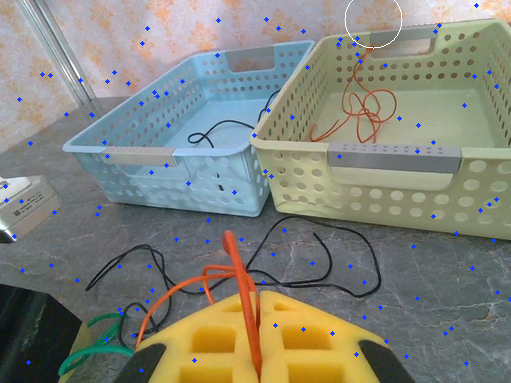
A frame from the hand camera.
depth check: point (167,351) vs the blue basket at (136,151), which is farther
The farther one is the blue basket at (136,151).
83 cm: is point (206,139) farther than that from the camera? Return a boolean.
False
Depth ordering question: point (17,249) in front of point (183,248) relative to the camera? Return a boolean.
False
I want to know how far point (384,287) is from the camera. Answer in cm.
Depth: 21.9 cm.
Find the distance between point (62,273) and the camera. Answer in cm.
Maybe 29.4 cm.
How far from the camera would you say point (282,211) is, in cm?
Approximately 28.9 cm.
